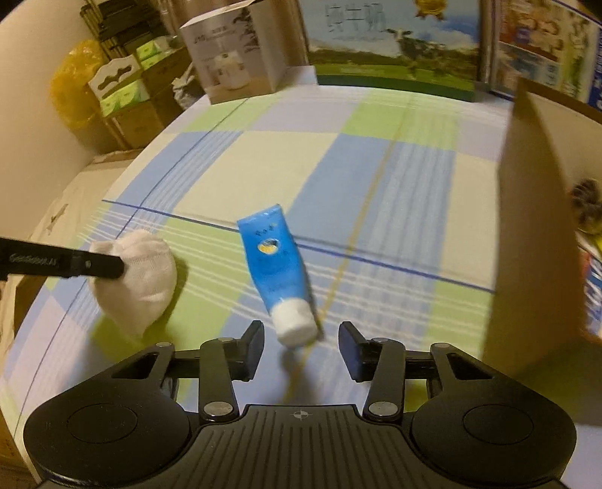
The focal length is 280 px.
(1) What would you say the width of the blue tube @ (x=274, y=262) is in m? Answer in JSON.
Solution: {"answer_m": 0.039}
(2) What's the distance from my viewpoint to the blue tube @ (x=274, y=262) in m? Answer in JSON.
Solution: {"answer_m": 0.224}
